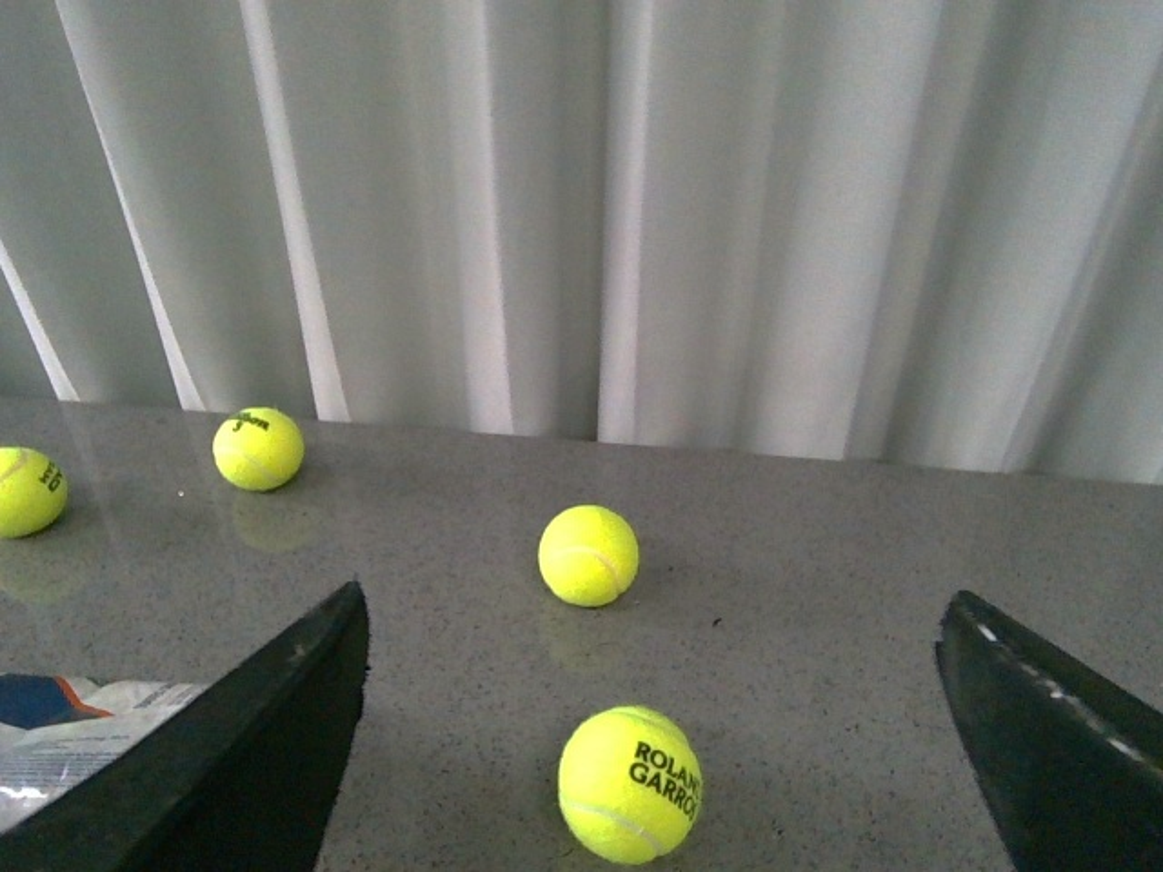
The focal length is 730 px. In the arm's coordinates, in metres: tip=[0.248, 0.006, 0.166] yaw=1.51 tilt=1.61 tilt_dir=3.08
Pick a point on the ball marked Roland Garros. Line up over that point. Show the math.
Ball marked Roland Garros: at (631, 783)
Where the gripper would land: below the picture
Gap right in the picture ~ 0.009 m
Gap up in the picture ~ 0.125 m
Picture right, in the arm's axes = (cos(yaw), sin(yaw)) = (cos(1.51), sin(1.51)) = (0.061, 0.998)
Picture up, in the arm's axes = (-sin(yaw), cos(yaw)) = (-0.998, 0.061)
Move = gap right * picture right + gap up * picture up = 0.009 * (0.061, 0.998) + 0.125 * (-0.998, 0.061) = (-0.124, 0.017) m
Goal = tip + move = (0.248, 0.006) + (-0.124, 0.017) = (0.124, 0.023) m
Distance to move = sqrt((-0.124)**2 + 0.017**2) = 0.125 m
Lined up before the move (within 0.02 m)? 0.125 >= 0.02, so no
